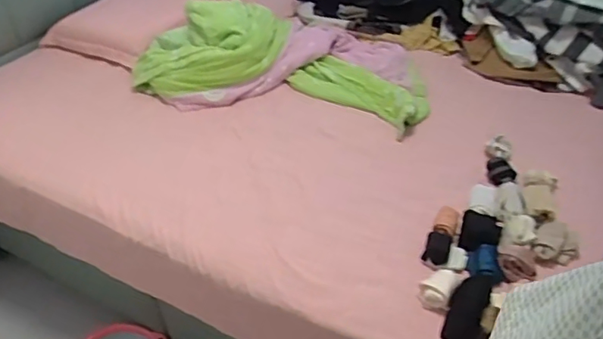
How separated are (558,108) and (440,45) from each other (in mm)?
511

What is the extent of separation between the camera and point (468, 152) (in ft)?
4.82

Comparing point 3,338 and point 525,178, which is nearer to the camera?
point 525,178

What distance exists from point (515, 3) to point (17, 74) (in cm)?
163.4

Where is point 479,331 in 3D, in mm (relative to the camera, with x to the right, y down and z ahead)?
(319, 292, 988)

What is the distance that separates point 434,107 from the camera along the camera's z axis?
1600mm

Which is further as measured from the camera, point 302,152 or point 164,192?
point 302,152

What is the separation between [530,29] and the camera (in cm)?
163.3

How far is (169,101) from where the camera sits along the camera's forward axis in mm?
1732

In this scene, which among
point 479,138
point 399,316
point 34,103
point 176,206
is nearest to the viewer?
point 399,316

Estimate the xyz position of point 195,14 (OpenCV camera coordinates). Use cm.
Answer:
(-33.6, -49.0, 173.6)

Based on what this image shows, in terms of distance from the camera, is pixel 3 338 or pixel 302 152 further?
pixel 3 338

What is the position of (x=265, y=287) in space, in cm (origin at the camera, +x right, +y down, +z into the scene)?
(-7.8, 25.6, 118.4)

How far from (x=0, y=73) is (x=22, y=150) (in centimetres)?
45.3

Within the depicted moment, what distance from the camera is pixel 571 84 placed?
1.63 meters

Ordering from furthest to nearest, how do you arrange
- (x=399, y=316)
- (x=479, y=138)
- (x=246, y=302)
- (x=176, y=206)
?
(x=479, y=138), (x=176, y=206), (x=246, y=302), (x=399, y=316)

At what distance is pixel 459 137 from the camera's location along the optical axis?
1526 mm

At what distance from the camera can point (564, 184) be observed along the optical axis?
151.9cm

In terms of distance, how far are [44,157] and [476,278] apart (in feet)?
3.89

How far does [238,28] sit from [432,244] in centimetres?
93.2

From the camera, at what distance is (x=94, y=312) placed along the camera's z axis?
1861 mm

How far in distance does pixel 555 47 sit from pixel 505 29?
15.5 centimetres

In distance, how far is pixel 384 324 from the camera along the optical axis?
107.5 centimetres
